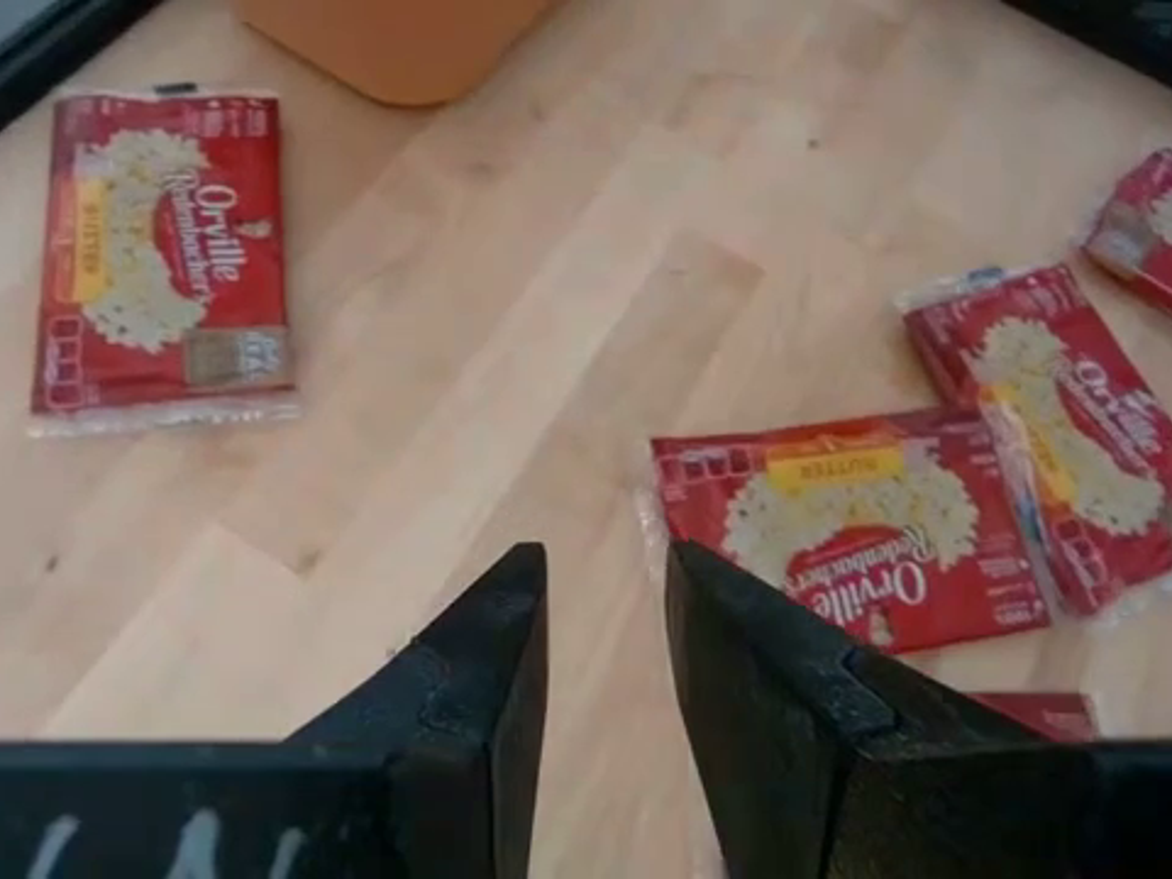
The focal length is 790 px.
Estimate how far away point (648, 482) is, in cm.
34.9
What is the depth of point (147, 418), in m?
0.326
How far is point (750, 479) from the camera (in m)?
0.338
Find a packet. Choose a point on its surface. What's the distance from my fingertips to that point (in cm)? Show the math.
Where the fingertips would meet: at (611, 585), depth: about 11.0 cm
Packet: at (1121, 499), depth: about 36.2 cm
Ahead = object depth - fingertip depth = 36.2 - 11.0 = 25.2 cm
Right of the fingertips: about 26.0 cm
Down from the fingertips: about 0.5 cm
Distance = sqrt(ahead^2 + right^2 + down^2) = sqrt(25.2^2 + 26.0^2 + 0.5^2) = 36.2 cm
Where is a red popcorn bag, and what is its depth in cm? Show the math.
Pixel: (159, 306)
Edge pixels: (45, 265), (282, 250)
Size in the image = sqrt((282 - 45)^2 + (265 - 250)^2) = 237 px
Actual size: about 9.9 cm
Distance from the camera = focal length * actual size / size in the image = 790 * 9.9 / 237 = 33.0 cm
